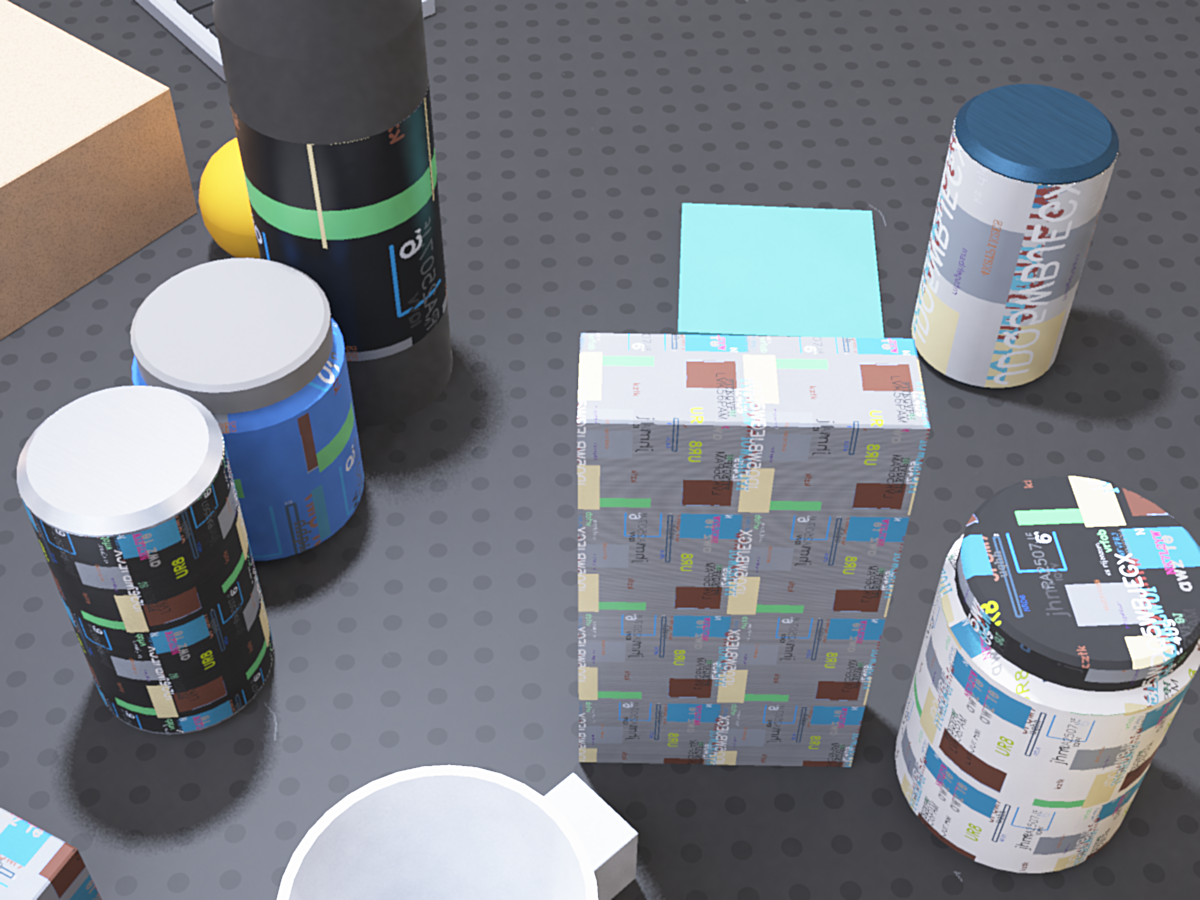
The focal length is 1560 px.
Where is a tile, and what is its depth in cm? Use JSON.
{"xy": [778, 272], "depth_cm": 74.8}
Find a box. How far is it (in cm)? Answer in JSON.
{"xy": [738, 541], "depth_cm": 47.6}
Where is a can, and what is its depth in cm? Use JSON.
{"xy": [1011, 233], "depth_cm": 63.4}
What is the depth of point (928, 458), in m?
0.674
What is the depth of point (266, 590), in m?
0.623
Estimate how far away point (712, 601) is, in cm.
49.8
